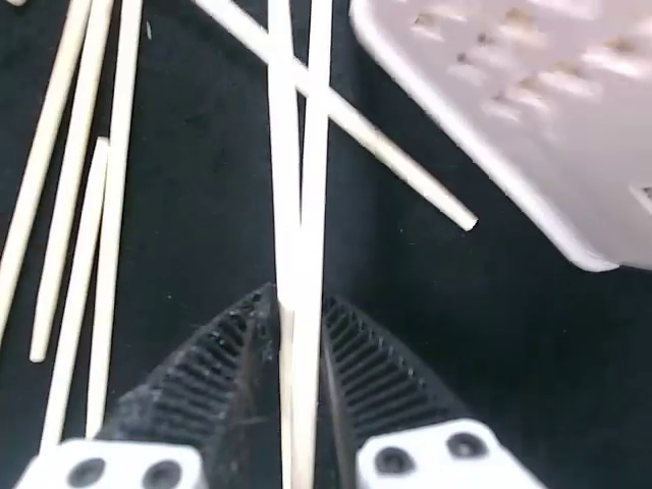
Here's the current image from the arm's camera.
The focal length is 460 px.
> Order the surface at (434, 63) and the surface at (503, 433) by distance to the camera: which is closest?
surface at (434, 63)
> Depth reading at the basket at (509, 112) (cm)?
14
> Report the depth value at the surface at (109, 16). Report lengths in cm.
16
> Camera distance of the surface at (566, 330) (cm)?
18
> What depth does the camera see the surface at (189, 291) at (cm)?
16
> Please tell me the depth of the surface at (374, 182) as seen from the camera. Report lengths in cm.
17
